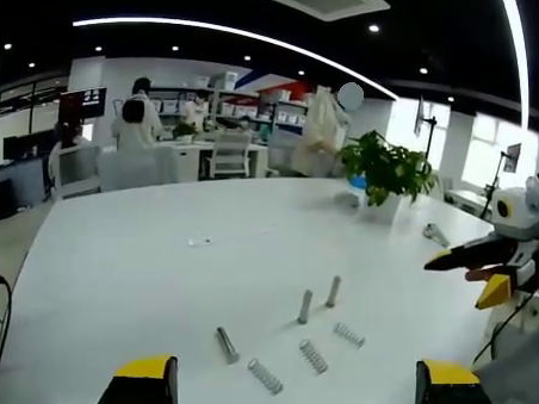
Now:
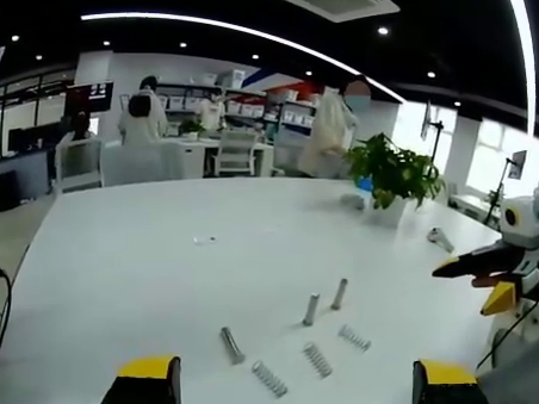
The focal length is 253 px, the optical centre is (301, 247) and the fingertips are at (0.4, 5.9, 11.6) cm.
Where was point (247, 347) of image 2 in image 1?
[242, 346]
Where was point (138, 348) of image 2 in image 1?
[135, 351]
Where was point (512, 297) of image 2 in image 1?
[507, 289]
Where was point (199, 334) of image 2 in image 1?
[195, 335]
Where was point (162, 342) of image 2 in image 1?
[158, 344]
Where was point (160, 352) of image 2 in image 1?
[157, 352]
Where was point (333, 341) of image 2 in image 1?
[328, 338]
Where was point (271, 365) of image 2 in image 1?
[266, 363]
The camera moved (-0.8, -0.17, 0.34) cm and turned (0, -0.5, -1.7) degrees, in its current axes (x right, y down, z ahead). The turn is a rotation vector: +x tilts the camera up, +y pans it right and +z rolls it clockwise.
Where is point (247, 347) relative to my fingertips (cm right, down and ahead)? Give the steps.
Match in image 1: (242, 346)
Lens distortion: small
Without the rotation = (242, 346) rotated by (0, 0.5, 1.7) degrees = (241, 344)
Parallax in x = 241 - 247 = -6 px, too small to triangulate
Depth ~ 31.4 cm
Right of the camera ~ -7.2 cm
Down from the camera ~ 13.4 cm
From the fingertips = (right, down, depth) - fingertips = (-7.2, 13.4, 31.4) - (0.4, 5.9, 11.6) = (-7.6, 7.5, 19.8) cm
Is that point where the fingertips would close? no
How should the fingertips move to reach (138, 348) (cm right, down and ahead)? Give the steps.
Match in image 1: (135, 351)
Lens distortion: too large to triangulate
Depth ~ 26.0 cm
Right of the camera ~ -21.2 cm
Down from the camera ~ 13.2 cm
From the fingertips = (right, down, depth) - fingertips = (-21.2, 13.2, 26.0) - (0.4, 5.9, 11.6) = (-21.6, 7.3, 14.4) cm
Is that point where the fingertips would close? no
